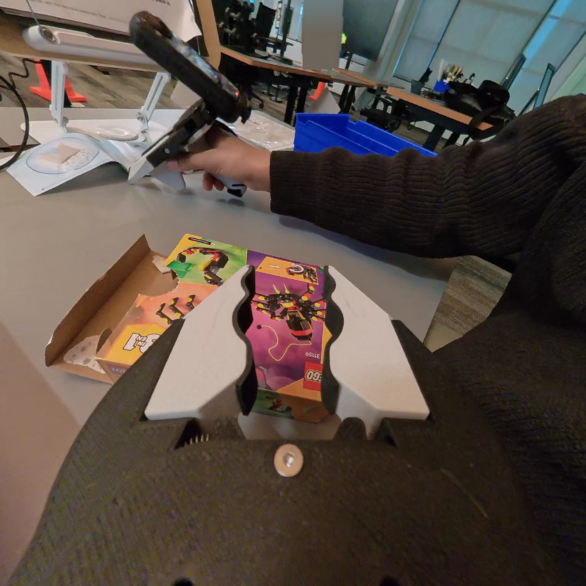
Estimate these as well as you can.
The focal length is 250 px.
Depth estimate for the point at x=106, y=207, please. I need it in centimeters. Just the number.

31.0

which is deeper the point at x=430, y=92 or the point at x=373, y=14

point at x=373, y=14

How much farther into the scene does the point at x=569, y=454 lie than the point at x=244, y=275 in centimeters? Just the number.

2.0

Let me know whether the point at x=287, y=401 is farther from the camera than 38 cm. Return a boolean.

false

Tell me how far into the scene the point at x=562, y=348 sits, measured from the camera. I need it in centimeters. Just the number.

19.0

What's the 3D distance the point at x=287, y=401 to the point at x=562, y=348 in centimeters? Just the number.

21.6

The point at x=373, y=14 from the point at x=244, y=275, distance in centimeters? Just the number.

655.1

